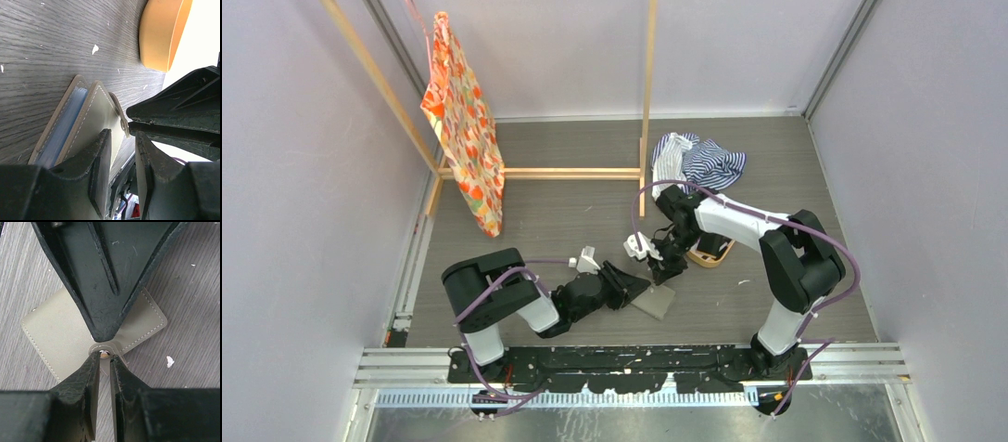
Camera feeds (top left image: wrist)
[INFO] fingertips to the pale blue credit card located at (x=64, y=126): 4.5 centimeters.
[INFO] gripper tip distance to the card holder located at (x=102, y=108): 2.7 centimeters.
[INFO] gap fingertips the oval orange-tan tray located at (x=160, y=32): 14.0 centimeters.
